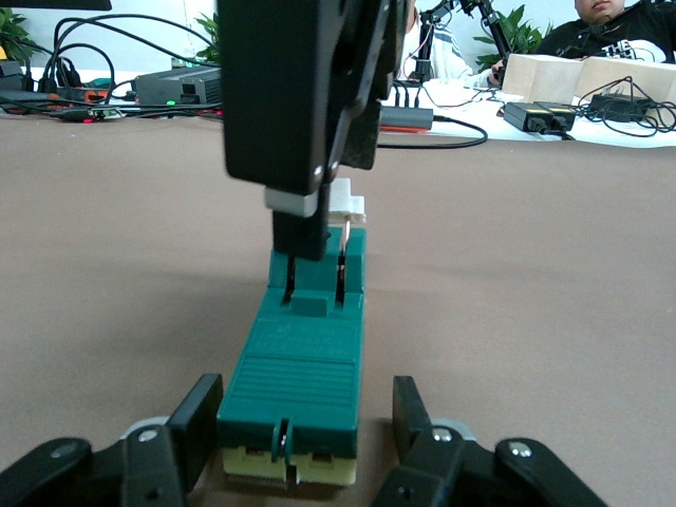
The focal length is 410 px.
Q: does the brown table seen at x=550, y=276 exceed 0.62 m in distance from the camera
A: no
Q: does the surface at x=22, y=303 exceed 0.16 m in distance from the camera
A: yes
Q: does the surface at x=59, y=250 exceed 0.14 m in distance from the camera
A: yes
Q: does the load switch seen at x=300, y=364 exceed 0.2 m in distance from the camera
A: no
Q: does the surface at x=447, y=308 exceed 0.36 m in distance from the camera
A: no
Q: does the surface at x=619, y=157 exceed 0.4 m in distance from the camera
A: yes
